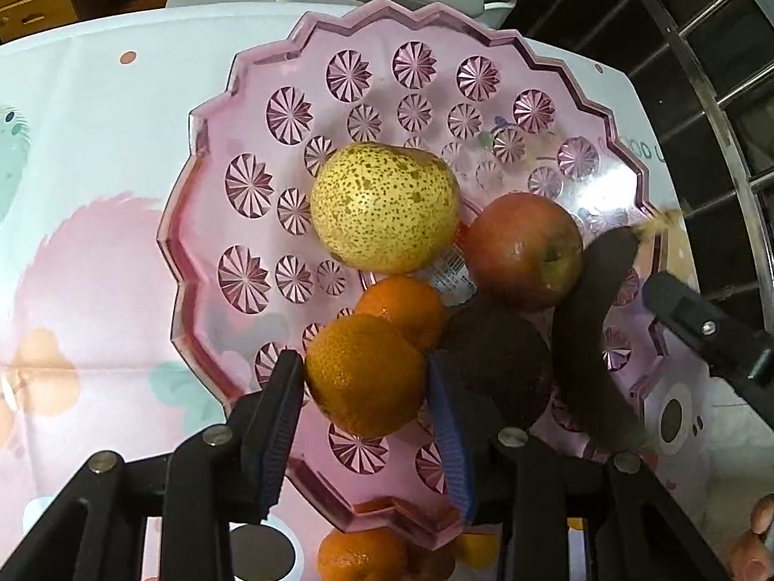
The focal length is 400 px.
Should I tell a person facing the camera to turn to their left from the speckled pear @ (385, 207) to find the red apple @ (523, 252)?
yes
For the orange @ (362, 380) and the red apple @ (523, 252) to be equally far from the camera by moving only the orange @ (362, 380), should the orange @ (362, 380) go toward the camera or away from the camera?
away from the camera
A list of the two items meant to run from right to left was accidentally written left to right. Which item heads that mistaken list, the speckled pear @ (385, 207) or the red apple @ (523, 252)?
the speckled pear
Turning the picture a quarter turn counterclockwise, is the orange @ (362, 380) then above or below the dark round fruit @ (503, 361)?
below
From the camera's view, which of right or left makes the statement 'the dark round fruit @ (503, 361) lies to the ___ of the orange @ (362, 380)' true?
right
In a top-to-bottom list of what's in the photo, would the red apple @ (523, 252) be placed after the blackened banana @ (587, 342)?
no
